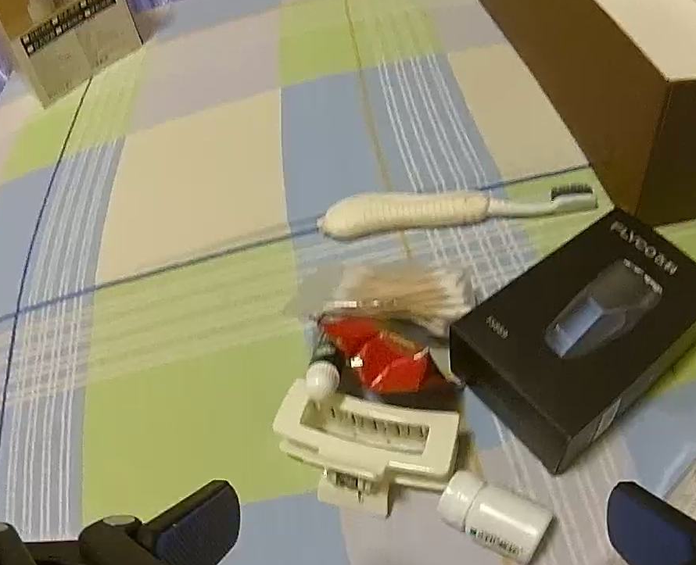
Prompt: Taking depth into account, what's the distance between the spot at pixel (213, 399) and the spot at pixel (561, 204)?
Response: 9.7 inches

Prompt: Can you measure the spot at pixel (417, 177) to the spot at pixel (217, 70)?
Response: 10.3 inches

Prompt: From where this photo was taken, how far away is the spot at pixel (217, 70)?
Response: 21.1 inches

